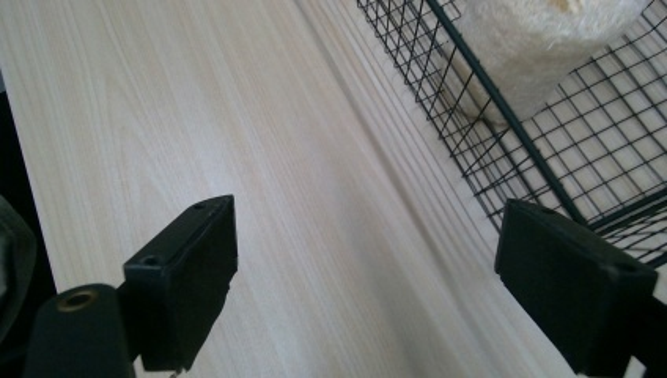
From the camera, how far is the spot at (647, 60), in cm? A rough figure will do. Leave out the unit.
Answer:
20
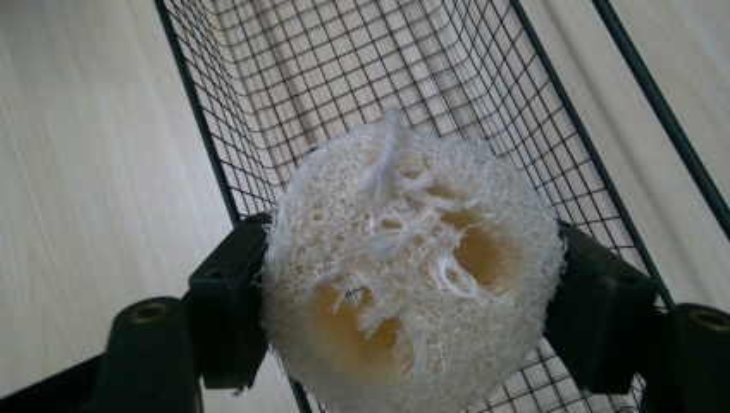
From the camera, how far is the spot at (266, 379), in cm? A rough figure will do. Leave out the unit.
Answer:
23
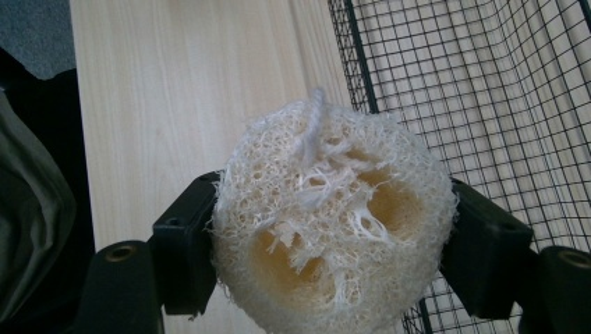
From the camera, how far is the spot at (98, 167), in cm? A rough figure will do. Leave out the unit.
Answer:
27
